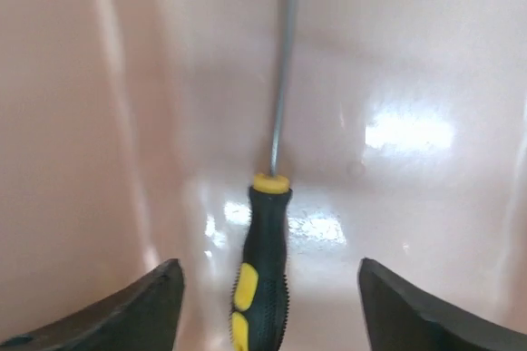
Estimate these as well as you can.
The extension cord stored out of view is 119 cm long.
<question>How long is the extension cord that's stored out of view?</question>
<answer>The extension cord is 119 cm long.</answer>
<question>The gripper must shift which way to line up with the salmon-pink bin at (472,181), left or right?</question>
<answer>right</answer>
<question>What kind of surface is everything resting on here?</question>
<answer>It is a smooth, shiny, pale pinkish surface that reflects the light.</answer>
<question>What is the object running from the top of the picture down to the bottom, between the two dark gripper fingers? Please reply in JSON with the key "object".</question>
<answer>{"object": "screwdriver"}</answer>
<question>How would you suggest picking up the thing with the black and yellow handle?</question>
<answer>Close the gripper around the thick handle rather than the thin metal shaft, and keep the tip pointed away from people.</answer>
